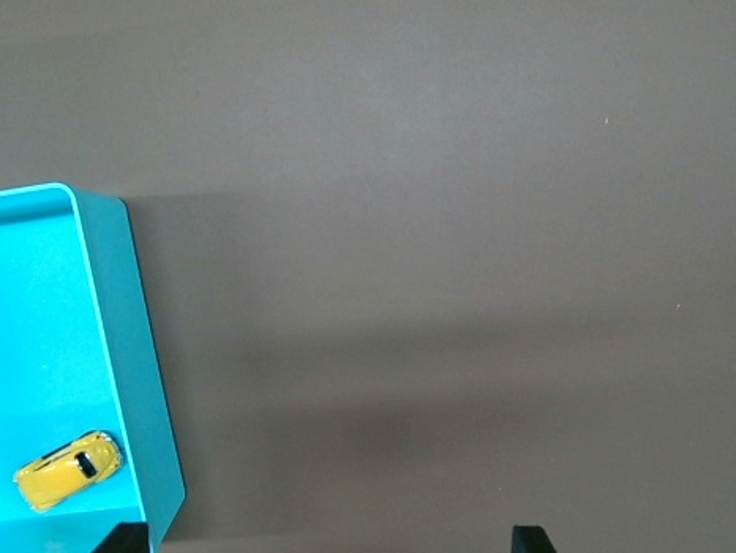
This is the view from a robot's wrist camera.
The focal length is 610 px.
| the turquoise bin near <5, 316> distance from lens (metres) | 0.578 |
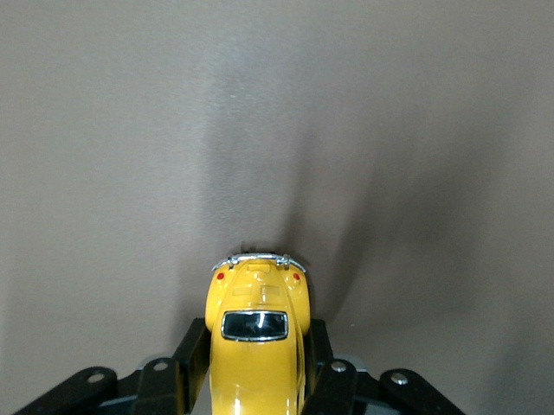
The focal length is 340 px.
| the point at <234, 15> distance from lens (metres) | 0.136 |
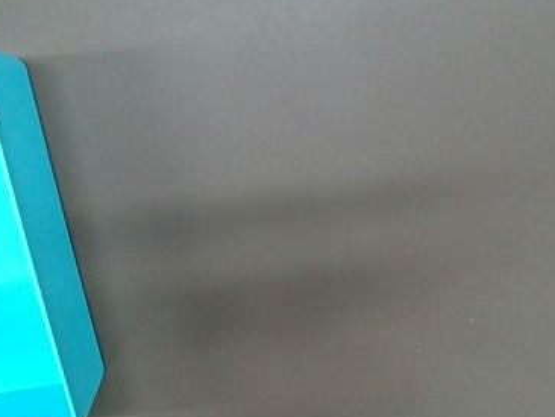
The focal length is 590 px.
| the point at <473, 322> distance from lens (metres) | 0.546 |
